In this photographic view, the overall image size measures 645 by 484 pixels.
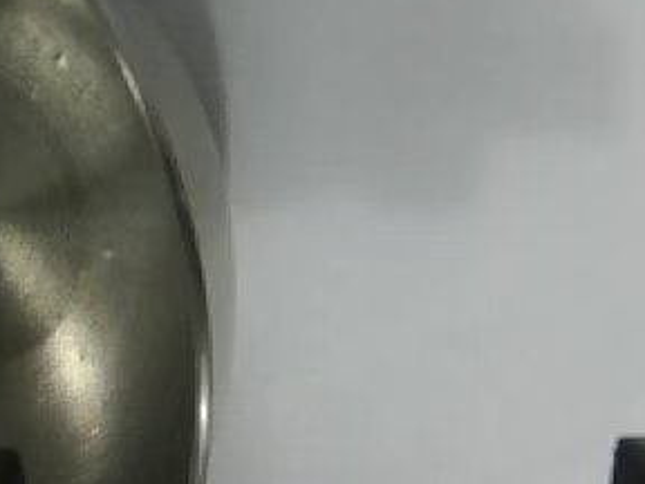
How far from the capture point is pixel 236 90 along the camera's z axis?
24.2 cm

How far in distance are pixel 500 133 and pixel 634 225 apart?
0.104ft

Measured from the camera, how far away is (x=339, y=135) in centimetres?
23.8

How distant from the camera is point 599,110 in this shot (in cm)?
22.5

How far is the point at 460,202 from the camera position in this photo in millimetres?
234

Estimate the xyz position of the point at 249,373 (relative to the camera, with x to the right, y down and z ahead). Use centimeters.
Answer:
(-1.6, 2.9, 25.0)

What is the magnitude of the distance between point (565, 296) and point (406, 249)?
33 millimetres

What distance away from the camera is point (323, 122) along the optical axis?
238 mm

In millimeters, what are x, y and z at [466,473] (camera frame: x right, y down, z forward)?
(30, 48, 241)

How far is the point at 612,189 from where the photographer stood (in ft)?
0.743

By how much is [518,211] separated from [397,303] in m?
0.031

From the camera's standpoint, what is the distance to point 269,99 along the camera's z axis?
0.240 metres

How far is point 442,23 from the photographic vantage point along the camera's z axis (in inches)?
9.05

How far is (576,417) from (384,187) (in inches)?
2.39

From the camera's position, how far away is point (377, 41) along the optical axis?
233mm

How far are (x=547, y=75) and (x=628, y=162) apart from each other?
2.3 centimetres

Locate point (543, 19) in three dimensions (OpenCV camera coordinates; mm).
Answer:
(43, -44, 225)

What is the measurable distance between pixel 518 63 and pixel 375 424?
0.081 meters
